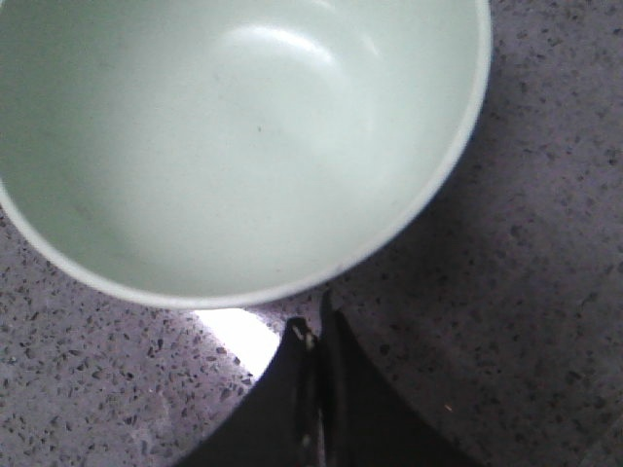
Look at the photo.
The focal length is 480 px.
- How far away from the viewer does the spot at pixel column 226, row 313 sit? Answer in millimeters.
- 156 millimeters.
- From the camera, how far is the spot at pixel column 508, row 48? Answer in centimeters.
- 16 centimeters.
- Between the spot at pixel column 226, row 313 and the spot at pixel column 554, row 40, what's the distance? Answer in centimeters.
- 14 centimeters.
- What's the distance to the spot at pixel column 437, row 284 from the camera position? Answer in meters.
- 0.15 meters.
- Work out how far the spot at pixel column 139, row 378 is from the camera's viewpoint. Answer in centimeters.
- 16 centimeters.
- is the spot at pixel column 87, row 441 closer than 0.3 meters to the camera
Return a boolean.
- True
